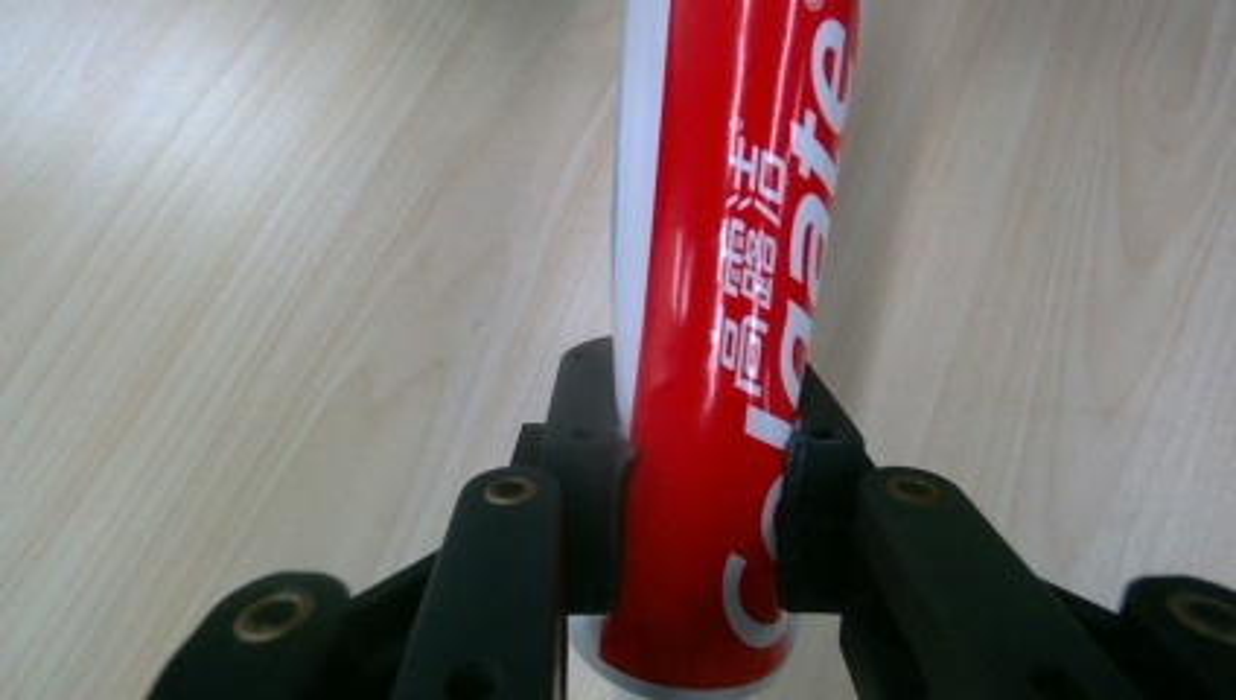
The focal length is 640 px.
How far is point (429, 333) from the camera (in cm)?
18.8
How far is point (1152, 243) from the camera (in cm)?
16.9
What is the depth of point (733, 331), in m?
0.08
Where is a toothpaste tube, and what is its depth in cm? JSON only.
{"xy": [736, 65], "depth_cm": 7.5}
